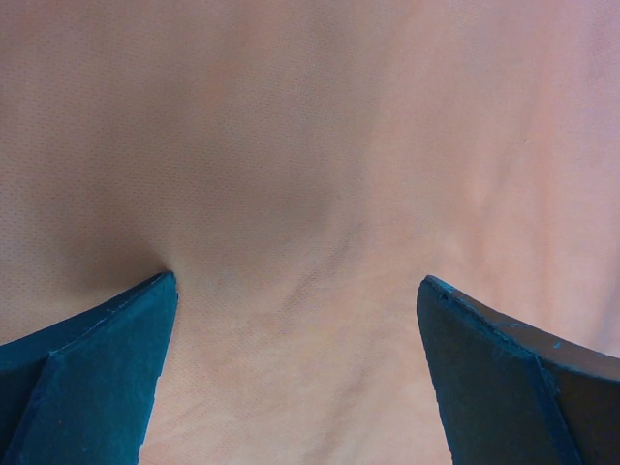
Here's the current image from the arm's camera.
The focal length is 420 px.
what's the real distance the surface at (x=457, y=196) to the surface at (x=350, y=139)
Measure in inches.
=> roughly 2.9 in
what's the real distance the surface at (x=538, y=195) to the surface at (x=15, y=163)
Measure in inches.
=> roughly 9.7 in
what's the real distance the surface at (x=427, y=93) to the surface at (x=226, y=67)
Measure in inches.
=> roughly 3.5 in
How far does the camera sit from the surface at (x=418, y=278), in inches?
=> roughly 8.5 in
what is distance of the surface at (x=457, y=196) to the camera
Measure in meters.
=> roughly 0.208 m
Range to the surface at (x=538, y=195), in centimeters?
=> roughly 24.1 cm
